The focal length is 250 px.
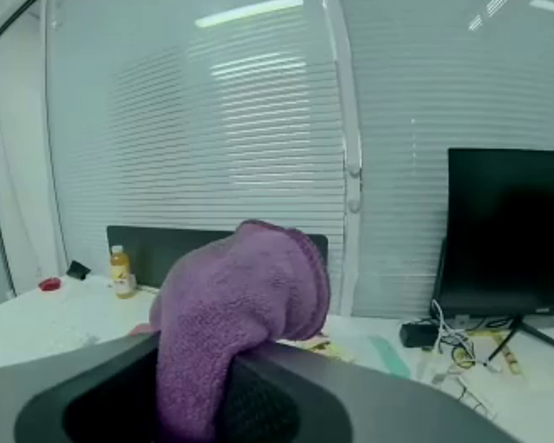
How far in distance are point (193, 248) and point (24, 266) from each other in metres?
1.47

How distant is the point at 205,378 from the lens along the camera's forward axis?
0.08 m

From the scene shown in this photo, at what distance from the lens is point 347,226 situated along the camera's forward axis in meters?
0.71

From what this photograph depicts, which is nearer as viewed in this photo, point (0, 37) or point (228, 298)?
point (228, 298)

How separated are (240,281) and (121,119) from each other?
0.94m

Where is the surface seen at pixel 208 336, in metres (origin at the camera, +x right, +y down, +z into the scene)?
(-0.021, 0.039, 0.079)

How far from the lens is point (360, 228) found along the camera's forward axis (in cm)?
70.7

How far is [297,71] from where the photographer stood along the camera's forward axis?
654mm

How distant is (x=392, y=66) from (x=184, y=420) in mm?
790

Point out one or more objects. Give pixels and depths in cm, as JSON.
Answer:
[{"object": "purple cloth", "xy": [231, 303], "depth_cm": 8.4}]

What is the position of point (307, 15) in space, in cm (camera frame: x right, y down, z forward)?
(12.1, -56.1, 61.3)

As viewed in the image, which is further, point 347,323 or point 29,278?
point 29,278

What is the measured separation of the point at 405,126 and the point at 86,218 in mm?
1181

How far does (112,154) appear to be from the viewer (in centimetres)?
78.9

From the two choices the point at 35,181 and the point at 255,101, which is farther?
the point at 35,181

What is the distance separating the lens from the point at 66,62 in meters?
0.74

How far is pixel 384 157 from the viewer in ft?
2.18

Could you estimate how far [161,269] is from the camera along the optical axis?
2.659 ft
